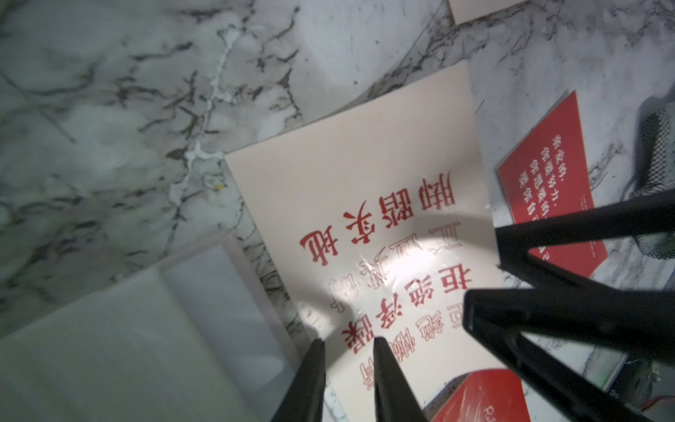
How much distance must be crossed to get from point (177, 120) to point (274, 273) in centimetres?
5.1

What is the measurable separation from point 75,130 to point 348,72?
7.9 centimetres

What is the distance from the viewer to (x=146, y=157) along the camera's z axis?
64 millimetres

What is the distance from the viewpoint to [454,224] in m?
0.113

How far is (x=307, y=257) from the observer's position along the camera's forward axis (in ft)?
0.277

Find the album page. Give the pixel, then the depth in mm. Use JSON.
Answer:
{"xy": [109, 329], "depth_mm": 60}

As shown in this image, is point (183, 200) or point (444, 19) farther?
point (444, 19)

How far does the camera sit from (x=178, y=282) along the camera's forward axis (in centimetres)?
6.7

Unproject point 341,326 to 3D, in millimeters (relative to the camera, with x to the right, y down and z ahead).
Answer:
(-2, 41, 93)

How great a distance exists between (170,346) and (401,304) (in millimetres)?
84

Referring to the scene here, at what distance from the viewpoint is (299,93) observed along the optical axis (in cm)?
7.9

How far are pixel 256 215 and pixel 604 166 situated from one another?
24.9 cm

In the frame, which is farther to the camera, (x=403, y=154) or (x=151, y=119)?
(x=403, y=154)

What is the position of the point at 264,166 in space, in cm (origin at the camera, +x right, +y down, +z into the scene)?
(-2.6, -1.5, 7.7)

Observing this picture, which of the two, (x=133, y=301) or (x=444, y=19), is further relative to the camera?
(x=444, y=19)

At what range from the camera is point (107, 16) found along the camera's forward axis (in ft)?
0.190

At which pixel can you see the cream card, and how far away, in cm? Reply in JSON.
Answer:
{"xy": [365, 183], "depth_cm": 9.1}

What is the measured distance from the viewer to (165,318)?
6.5 centimetres

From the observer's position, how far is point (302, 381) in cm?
7.0
